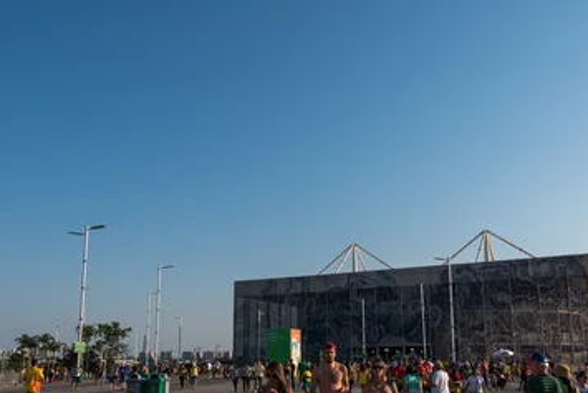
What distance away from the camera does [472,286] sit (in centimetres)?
6916

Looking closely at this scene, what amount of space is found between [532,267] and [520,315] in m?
5.70

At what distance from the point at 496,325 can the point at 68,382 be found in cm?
4665

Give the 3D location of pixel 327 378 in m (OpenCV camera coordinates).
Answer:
(0.42, 2.31, 7.19)

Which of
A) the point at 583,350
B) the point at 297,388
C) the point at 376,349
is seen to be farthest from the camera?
the point at 376,349

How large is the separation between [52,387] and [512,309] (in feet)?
162

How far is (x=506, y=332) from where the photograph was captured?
6615cm

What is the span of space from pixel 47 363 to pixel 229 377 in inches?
642

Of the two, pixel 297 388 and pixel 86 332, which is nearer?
pixel 297 388

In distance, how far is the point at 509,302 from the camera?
219 feet

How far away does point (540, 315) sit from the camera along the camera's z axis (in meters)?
64.4

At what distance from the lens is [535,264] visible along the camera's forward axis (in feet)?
215

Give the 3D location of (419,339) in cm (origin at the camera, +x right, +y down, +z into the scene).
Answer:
(1563, 1779, 7072)

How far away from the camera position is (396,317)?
72943 millimetres

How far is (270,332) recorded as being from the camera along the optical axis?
3753 centimetres

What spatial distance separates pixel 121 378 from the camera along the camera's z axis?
37086mm

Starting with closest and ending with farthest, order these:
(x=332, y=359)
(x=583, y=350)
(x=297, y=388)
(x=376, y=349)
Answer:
(x=332, y=359) → (x=297, y=388) → (x=583, y=350) → (x=376, y=349)

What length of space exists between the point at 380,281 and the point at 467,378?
2297 inches

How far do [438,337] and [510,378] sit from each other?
82.4 ft

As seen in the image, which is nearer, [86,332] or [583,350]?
[583,350]

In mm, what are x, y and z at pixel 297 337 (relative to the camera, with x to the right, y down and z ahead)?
(247, 9573, 38854)

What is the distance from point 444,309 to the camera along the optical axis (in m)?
70.3
